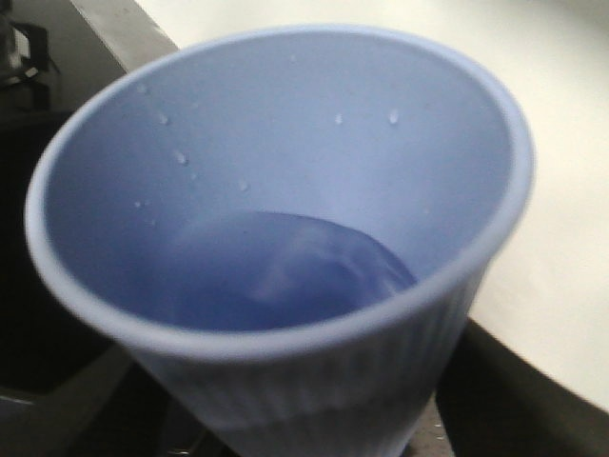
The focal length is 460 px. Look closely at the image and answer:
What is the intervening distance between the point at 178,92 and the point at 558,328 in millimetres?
363

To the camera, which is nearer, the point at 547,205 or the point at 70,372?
the point at 70,372

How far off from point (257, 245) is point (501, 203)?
0.080 metres

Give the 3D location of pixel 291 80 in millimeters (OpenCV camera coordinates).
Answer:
(-4, -32, 106)

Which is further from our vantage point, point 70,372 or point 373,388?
point 70,372

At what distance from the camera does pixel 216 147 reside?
115mm

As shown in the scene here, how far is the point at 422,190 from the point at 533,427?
5.1cm

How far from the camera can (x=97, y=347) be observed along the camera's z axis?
12.04 inches

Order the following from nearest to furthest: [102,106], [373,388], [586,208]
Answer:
[373,388] < [102,106] < [586,208]

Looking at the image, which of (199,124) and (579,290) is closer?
(199,124)

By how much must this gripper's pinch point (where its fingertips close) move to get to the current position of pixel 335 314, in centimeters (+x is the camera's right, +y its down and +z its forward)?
(0.7, -0.5, 1.1)

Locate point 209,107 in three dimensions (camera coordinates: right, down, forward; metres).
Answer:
(-0.023, -0.026, 0.109)

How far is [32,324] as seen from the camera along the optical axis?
0.301m

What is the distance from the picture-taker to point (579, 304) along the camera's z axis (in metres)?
0.353

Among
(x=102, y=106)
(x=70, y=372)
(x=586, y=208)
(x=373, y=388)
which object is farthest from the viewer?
(x=586, y=208)

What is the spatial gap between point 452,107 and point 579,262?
1.040 feet

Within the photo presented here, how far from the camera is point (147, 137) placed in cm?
10.4

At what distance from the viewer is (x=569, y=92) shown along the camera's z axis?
0.329 metres

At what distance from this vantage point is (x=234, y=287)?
12.8cm

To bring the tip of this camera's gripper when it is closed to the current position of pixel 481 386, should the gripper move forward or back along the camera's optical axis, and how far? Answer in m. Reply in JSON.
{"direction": "back", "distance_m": 0.027}

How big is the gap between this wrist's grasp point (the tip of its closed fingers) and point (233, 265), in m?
0.031

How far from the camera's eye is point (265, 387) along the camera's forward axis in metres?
0.062

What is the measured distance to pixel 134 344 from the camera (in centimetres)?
7.0

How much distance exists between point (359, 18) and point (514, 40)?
0.504ft

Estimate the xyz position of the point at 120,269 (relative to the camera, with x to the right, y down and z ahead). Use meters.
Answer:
(-0.039, 0.011, 0.097)

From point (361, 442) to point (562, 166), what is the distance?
32.2cm

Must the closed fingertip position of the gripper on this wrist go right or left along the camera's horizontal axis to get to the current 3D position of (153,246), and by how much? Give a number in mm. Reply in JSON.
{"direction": "left", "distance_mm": 37}
